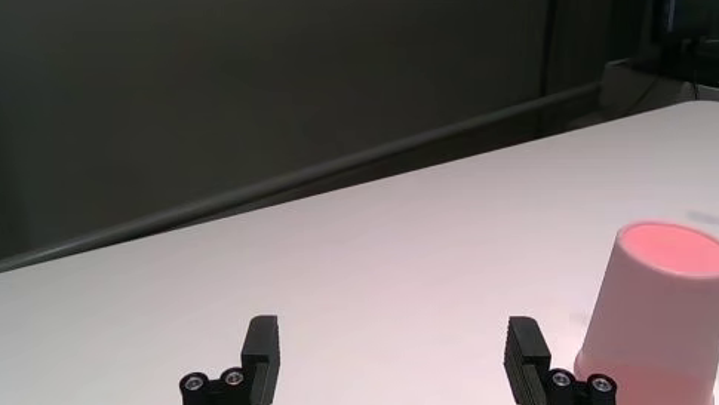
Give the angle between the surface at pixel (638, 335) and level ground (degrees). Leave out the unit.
83
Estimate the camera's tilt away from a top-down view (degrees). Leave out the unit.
65
